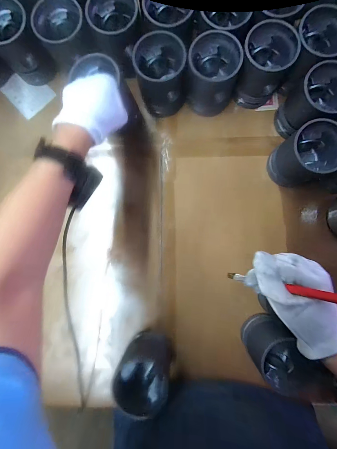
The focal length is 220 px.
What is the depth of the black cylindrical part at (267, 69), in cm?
41.9
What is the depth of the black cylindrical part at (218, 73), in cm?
42.5
